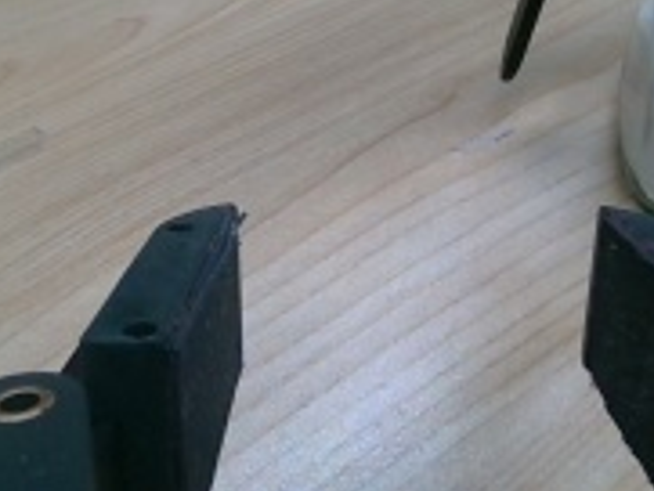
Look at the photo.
3 inches — is the spot at (327, 460) closer than that to the camera? -> No
4 inches — is the spot at (348, 77) closer than that to the camera? -> No
4 inches — is the spot at (475, 254) closer than that to the camera? -> No
